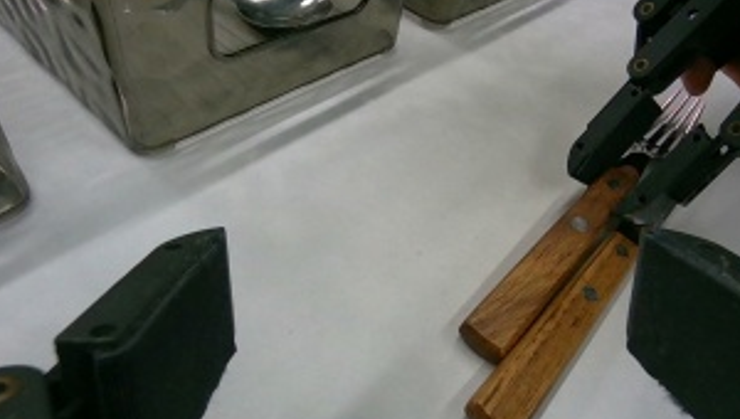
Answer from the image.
which is nearer, the surface at (590,1) or the surface at (499,87)

surface at (499,87)

I'd like the distance from the camera to the surface at (265,274). Measure in millimeters. Just the number.

179

How far off is the surface at (339,13) from whoever took this picture, in millimeters? Just the number.

238

The surface at (35,16) — depth, in millimeters? Just the number.

211

how far the surface at (265,274) from the surface at (590,1)
Measure in millimeters. Just the number.

315

the camera and the surface at (55,11) more than 90 mm apart? (Y/N)

Y

